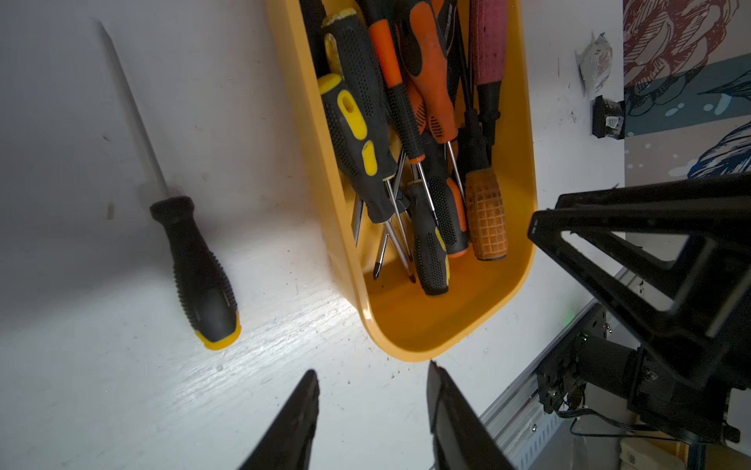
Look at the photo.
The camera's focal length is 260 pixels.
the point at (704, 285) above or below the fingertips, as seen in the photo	above
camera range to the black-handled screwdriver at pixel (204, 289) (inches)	5.1
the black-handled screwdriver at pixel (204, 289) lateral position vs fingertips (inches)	left 3.3
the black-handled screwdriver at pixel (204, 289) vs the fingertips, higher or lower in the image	higher
